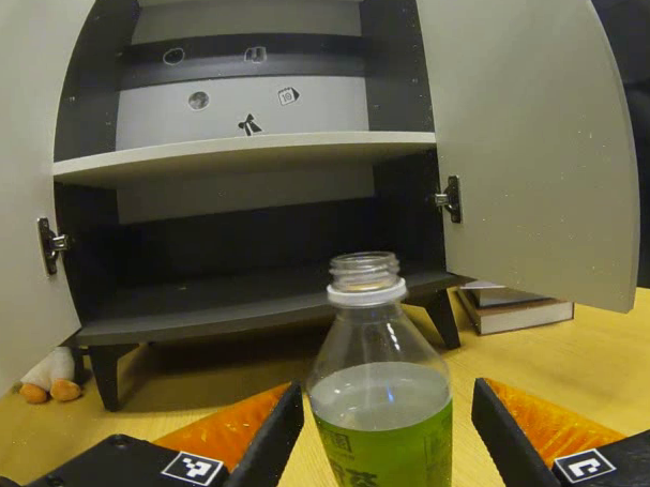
Range to the spot at (473,58)? In centimeters, please. Return JSON.

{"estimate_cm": 30.6}

Range to the spot at (321,242)? In centimeters, please. Return JSON.

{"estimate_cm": 64.2}

Range to the spot at (328,483)? In centimeters, please. Return JSON.

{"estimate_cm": 22.9}

Range to the spot at (383,409)? In centimeters, please. Return JSON.

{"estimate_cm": 11.2}

Range to the spot at (321,308)? In centimeters, please. Return JSON.

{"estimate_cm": 38.3}

Range to the spot at (510,292)? In centimeters, please. Return JSON.

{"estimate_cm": 45.0}

How far away does the spot at (547,236) sit from the point where this was shot? In centimeters, please. Return JSON.

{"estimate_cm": 25.8}

dist the spot at (383,409) to the spot at (321,242)? In centimeters, please. Return JSON.

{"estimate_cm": 53.5}

